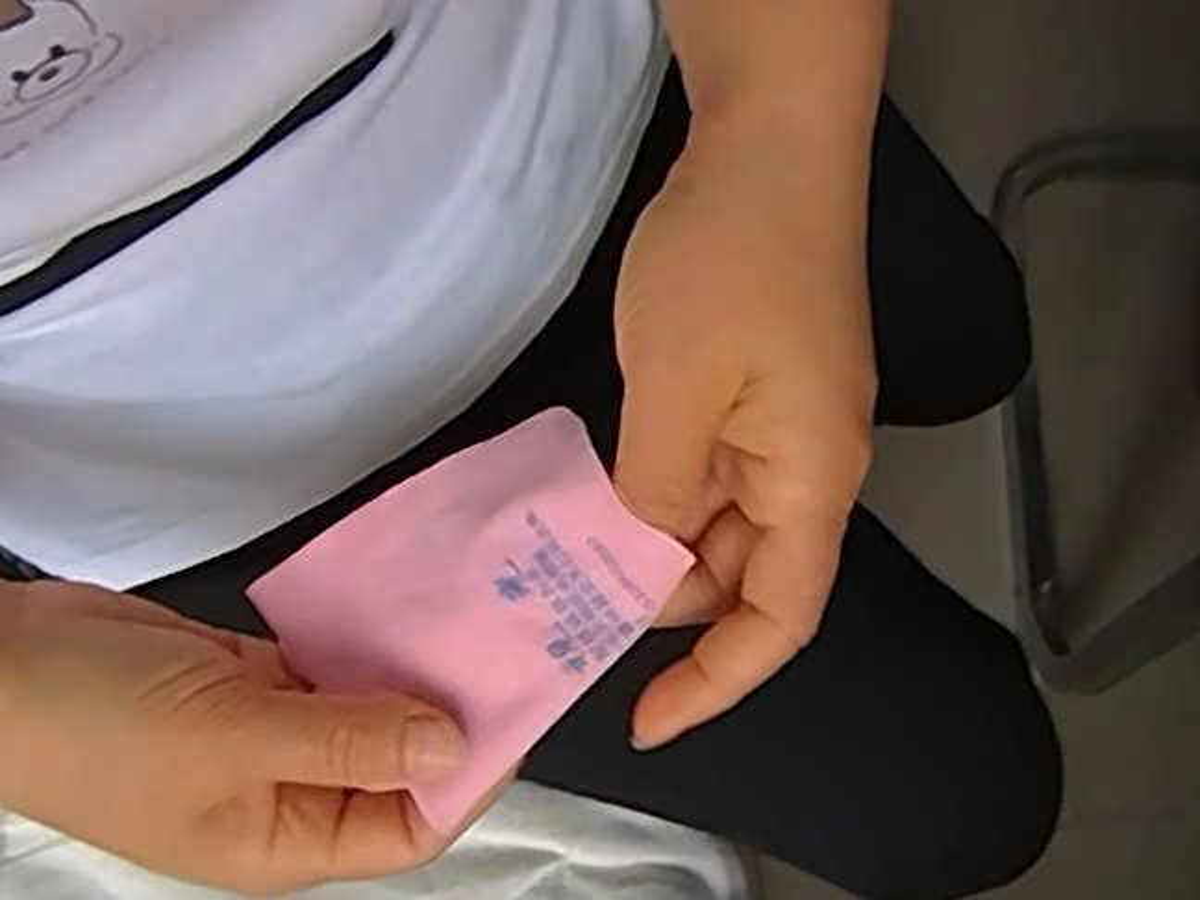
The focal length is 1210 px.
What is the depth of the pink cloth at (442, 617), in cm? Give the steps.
Edge pixels: (295, 671), (583, 420)
Real size: about 9.0 cm
Size in pixels = sqrt((583 - 295)^2 + (671 - 420)^2) = 382 px
Distance = focal length * real size / size in pixels = 1210 * 9.0 / 382 = 28.5 cm
